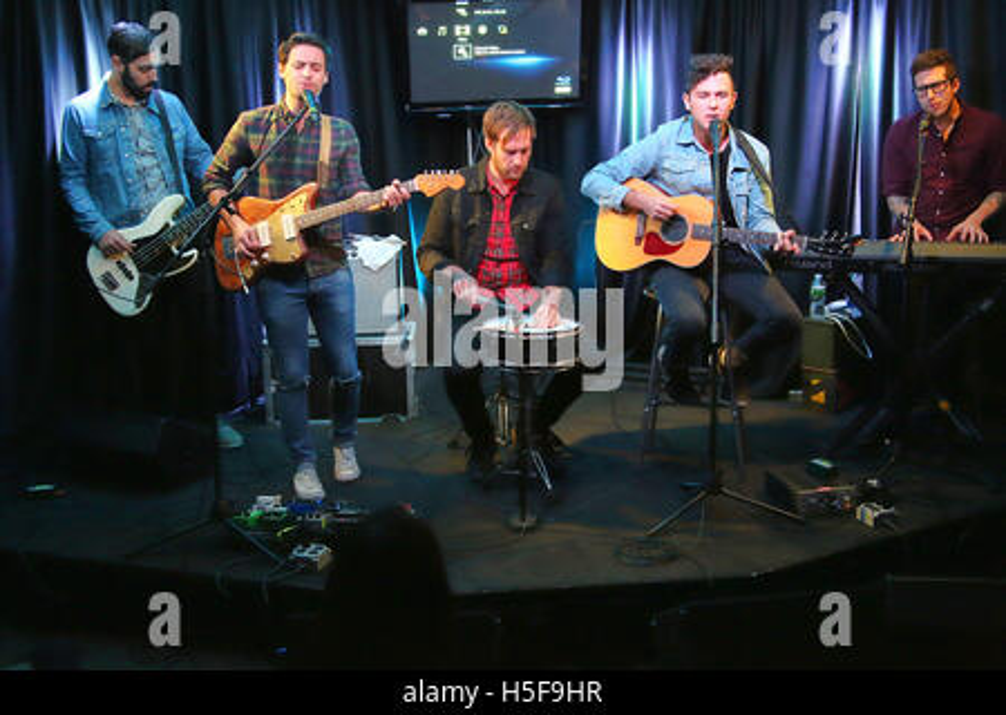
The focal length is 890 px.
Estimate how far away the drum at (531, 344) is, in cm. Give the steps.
Edges: (480, 330), (578, 333)
Actual span ≈ 39.2 cm
Span in pixels = √((578 − 480)² + (333 − 330)²) = 98 px
Depth = focal length × actual span ÷ span in pixels = 890 × 39.2 ÷ 98 = 356.0 cm
